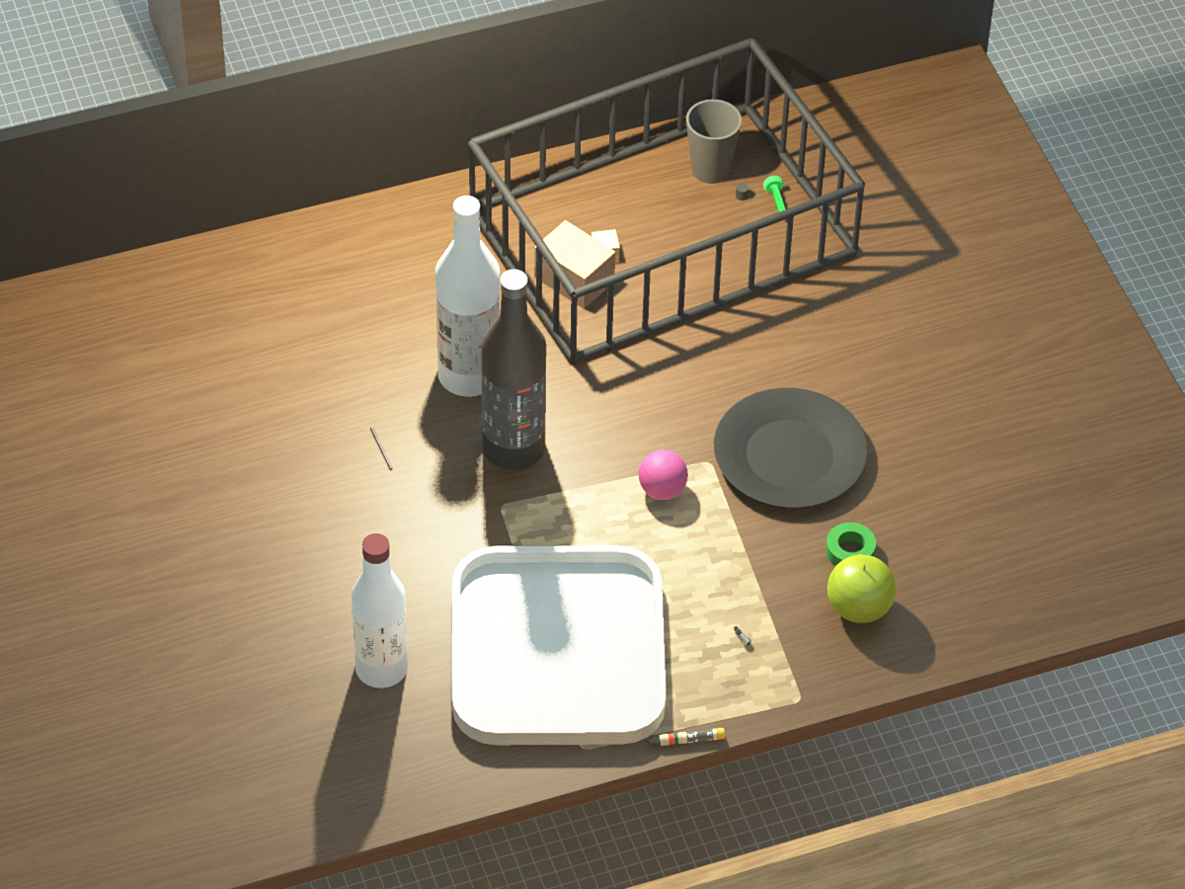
The bottle @ <464, 301>: more than 700 centimetres from the lens or not? (Y/N)
N
Estimate how far the bottle @ <464, 301> lies from the spot at pixel <603, 813> in the physical scene. Report lengths in centimeters.
91 centimetres
If I'm looking through this camera, how far away is the spot at pixel <374, 424>, in centimeters?
450 centimetres
What's the camera's distance to the cup @ <712, 138>, in centimeters?
468 centimetres
